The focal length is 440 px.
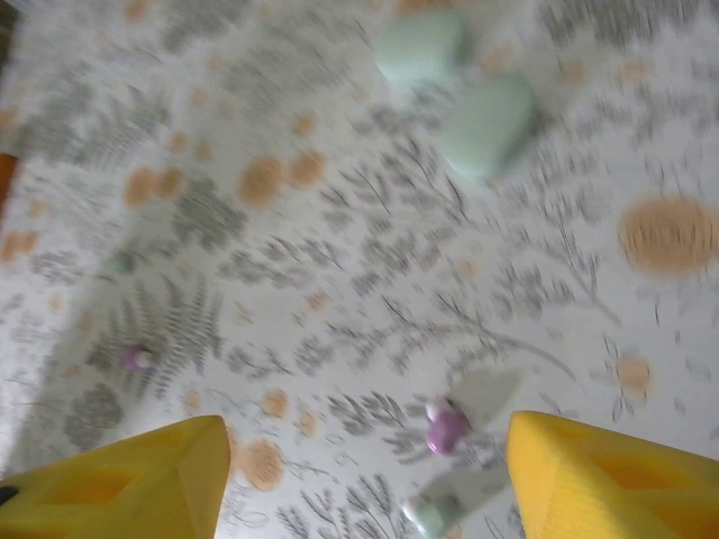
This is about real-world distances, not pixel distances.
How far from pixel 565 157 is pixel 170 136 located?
0.34 meters

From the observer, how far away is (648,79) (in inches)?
8.81

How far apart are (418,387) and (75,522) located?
19.8 centimetres

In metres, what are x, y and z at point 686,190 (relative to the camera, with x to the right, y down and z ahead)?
(0.153, -0.037, 0.204)

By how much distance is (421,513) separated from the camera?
0.21 metres

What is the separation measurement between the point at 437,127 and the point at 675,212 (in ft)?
0.45

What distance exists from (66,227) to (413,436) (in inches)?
16.30

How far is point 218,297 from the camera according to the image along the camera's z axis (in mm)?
325

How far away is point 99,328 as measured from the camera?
381mm

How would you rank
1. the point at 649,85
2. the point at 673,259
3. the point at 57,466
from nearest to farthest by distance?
the point at 57,466 < the point at 673,259 < the point at 649,85

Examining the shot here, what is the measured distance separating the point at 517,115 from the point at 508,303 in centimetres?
9.8

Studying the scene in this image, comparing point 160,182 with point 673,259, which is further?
point 160,182

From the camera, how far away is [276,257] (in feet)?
1.01

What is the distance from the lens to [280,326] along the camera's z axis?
29.3 cm

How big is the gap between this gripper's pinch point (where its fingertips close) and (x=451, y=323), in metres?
0.15

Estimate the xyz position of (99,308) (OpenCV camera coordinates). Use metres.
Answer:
(-0.235, 0.035, 0.388)

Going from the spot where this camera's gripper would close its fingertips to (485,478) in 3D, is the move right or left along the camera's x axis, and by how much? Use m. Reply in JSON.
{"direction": "right", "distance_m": 0.059}

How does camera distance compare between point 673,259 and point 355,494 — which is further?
point 355,494

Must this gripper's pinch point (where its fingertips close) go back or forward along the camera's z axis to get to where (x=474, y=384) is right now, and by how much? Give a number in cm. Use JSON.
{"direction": "forward", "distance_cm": 13.4}

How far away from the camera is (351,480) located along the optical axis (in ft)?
0.81

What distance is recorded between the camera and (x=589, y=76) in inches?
9.37

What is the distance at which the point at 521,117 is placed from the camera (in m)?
0.22

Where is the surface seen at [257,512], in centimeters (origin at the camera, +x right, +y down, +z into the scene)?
(-6.5, 15.0, 26.8)

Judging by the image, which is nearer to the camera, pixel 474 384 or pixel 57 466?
pixel 57 466

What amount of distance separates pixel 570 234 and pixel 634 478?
6.74 inches

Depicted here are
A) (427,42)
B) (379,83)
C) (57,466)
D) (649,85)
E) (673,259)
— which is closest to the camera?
(57,466)

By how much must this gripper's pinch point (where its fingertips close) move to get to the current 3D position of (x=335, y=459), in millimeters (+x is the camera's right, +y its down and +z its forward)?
(-17, 75, 160)
